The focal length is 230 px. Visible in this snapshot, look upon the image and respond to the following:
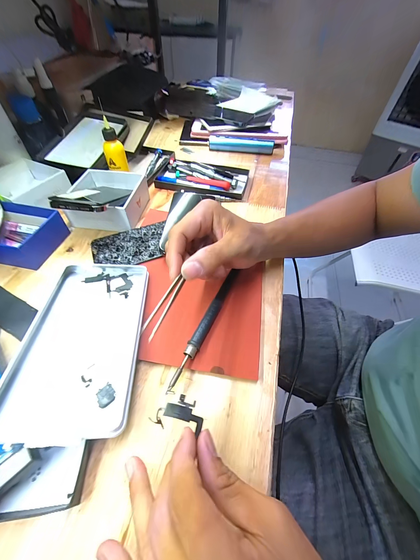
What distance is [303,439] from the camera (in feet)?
1.23

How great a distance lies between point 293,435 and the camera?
0.39 metres

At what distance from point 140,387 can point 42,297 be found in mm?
174

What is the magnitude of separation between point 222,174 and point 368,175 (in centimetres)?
154.4

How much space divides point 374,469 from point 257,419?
8.58 inches

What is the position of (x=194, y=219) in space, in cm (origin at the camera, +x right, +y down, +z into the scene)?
(-1.5, -5.8, 21.6)

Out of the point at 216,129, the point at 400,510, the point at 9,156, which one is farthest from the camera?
the point at 216,129

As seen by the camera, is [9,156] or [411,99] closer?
[9,156]

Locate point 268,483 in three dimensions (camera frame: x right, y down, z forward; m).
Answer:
(0.046, 0.162, 0.179)

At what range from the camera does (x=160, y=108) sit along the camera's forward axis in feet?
2.01

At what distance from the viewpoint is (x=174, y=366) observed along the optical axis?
0.23 meters

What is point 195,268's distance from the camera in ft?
0.66

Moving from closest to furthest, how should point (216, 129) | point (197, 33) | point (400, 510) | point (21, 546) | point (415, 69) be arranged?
point (21, 546)
point (400, 510)
point (216, 129)
point (197, 33)
point (415, 69)

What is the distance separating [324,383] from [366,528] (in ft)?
0.58

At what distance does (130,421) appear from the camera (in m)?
0.20

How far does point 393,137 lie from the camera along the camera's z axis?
131.6 centimetres

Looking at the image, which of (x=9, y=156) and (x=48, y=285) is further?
(x=9, y=156)

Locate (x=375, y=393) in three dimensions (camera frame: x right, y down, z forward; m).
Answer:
(0.217, 0.149, 0.295)

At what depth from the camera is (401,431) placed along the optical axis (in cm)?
25.0

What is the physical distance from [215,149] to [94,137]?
0.26 metres

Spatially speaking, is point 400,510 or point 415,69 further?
point 415,69

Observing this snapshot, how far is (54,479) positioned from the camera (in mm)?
177

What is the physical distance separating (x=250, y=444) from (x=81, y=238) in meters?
0.35
